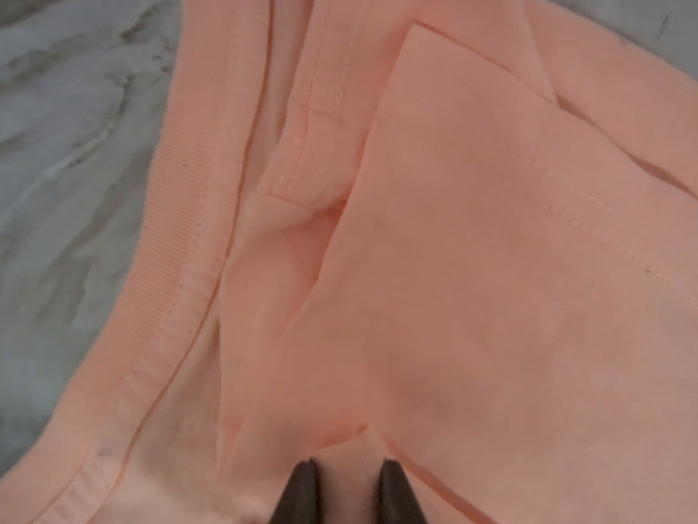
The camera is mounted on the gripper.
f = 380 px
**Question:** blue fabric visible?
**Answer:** No.

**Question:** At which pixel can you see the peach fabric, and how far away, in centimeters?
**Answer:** (x=521, y=263), 10.7cm

